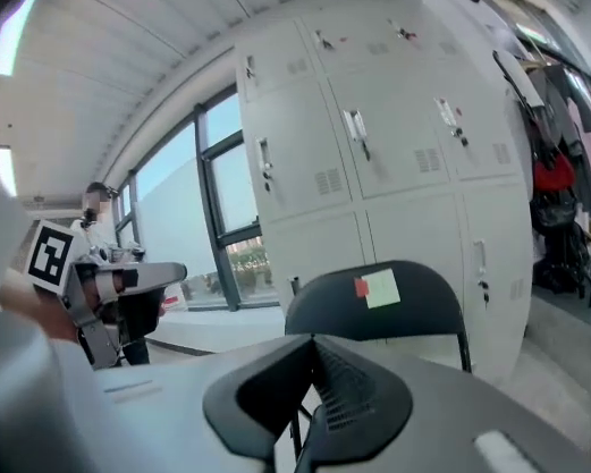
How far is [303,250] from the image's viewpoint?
0.497 m

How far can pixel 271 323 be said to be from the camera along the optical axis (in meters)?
1.065

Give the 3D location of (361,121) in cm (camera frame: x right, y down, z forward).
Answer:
(17.9, -33.2, 42.4)

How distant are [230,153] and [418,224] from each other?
1.580 metres

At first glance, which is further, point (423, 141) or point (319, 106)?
point (319, 106)

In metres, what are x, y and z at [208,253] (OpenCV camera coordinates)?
(-0.849, 0.154, 1.583)

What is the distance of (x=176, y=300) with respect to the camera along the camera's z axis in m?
1.641

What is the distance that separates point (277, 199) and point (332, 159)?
7.78 inches

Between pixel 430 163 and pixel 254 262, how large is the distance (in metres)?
1.384

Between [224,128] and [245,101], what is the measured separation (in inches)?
48.98

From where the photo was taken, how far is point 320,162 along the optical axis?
0.469 metres

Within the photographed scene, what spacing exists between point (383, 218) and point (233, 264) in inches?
56.42

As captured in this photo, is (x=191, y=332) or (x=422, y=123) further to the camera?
(x=191, y=332)

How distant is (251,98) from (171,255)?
1.960 metres

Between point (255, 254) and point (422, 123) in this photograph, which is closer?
point (422, 123)

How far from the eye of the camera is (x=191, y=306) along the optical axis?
1.716m

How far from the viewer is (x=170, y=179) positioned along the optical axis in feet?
5.792

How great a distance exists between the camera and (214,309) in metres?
1.574

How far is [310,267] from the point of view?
1.616 ft

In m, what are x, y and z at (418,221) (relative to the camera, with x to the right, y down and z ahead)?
(0.324, -0.045, 0.390)

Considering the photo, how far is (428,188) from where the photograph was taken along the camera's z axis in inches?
14.83
